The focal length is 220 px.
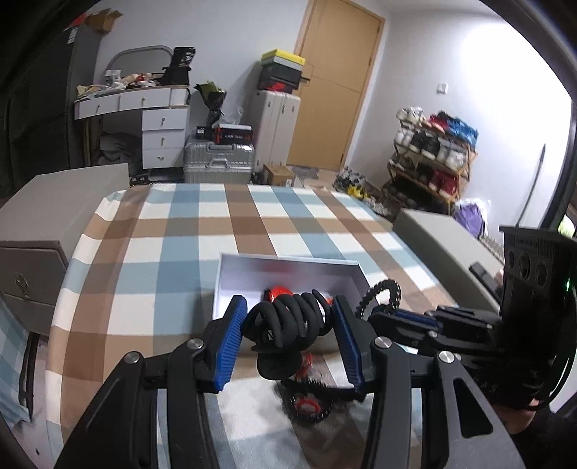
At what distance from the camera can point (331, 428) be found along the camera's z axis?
16.6cm

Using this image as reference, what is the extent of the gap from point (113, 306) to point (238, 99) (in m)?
2.032

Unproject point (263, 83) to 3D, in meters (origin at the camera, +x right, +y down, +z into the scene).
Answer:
(-0.205, -1.321, 1.435)

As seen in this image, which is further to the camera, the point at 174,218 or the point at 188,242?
the point at 174,218

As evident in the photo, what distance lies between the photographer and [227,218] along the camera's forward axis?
0.426 m

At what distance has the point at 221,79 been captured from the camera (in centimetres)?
147.6

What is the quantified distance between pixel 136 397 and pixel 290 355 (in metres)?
0.086

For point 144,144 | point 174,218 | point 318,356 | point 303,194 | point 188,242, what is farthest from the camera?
point 144,144

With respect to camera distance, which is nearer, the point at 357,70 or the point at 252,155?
the point at 252,155

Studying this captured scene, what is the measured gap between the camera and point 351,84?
72.81 inches

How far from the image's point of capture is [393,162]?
153.9 centimetres

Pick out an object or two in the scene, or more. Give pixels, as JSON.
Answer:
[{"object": "thick black coil hair tie", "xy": [289, 321]}]

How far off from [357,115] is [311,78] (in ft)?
2.273

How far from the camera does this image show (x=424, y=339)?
0.379 feet

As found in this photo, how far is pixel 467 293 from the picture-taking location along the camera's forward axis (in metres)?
0.368

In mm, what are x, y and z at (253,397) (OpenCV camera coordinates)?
(-35, 150, 182)

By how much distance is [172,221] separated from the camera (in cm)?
37.9

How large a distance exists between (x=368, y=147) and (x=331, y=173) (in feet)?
1.706
